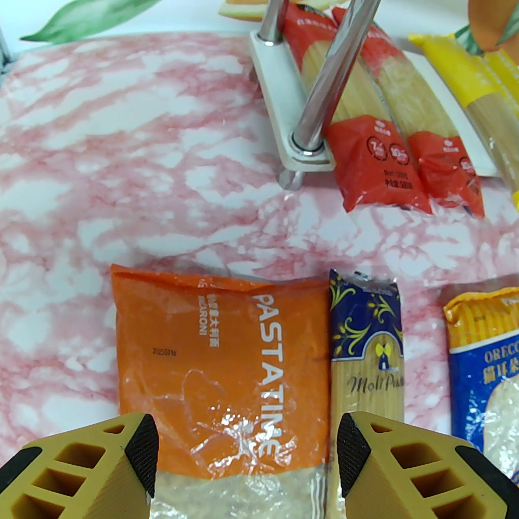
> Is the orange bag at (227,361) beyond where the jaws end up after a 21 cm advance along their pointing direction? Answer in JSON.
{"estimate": false}
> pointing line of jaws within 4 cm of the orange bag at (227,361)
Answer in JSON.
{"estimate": false}
